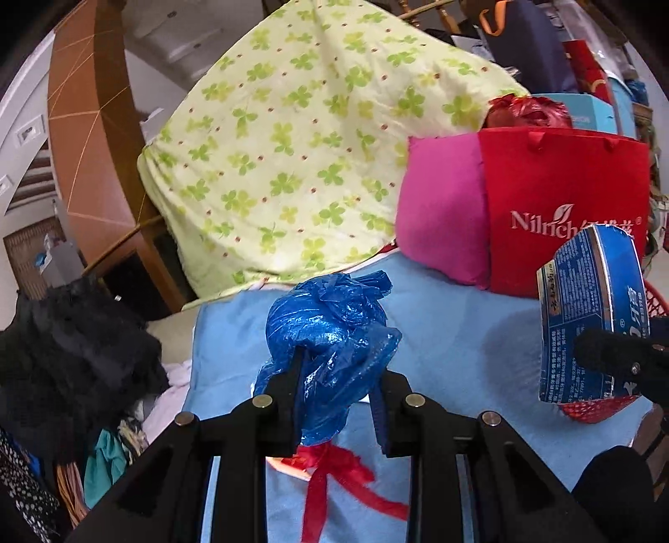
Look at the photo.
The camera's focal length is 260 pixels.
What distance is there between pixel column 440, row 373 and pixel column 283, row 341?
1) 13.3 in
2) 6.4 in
1
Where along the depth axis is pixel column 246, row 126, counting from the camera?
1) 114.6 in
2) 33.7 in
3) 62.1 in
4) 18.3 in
2
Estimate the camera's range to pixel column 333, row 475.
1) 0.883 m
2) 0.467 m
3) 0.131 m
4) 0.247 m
4
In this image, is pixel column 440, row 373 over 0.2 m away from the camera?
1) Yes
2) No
1
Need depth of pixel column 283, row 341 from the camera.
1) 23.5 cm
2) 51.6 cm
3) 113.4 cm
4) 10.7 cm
4
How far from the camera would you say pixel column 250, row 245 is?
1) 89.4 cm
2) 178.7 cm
1
